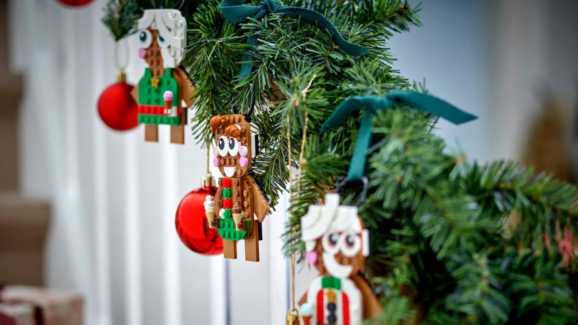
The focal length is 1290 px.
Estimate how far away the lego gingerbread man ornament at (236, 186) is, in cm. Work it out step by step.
Opposite edges: (242, 114), (231, 258)
Real span ≈ 10.9 cm
Span in the image = sqrt((242 - 231)^2 + (258 - 114)^2) = 144 px
Depth = focal length * real span / span in the image = 1290 * 10.9 / 144 = 97.6 cm
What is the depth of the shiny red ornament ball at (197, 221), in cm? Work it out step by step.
Opposite edges: (199, 187), (207, 255)
Real span ≈ 5.5 cm
Span in the image = sqrt((207 - 199)^2 + (255 - 187)^2) = 68 px
Depth = focal length * real span / span in the image = 1290 * 5.5 / 68 = 104.3 cm
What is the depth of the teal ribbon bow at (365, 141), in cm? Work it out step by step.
Opposite edges: (347, 180), (473, 114)
Real span ≈ 9.9 cm
Span in the image = sqrt((473 - 347)^2 + (180 - 114)^2) = 142 px
Depth = focal length * real span / span in the image = 1290 * 9.9 / 142 = 89.9 cm
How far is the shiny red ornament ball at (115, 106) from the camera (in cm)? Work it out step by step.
Opposite edges: (119, 81), (119, 131)
Real span ≈ 4.4 cm
Span in the image = 131 - 81 = 50 px
Depth = focal length * real span / span in the image = 1290 * 4.4 / 50 = 113.5 cm
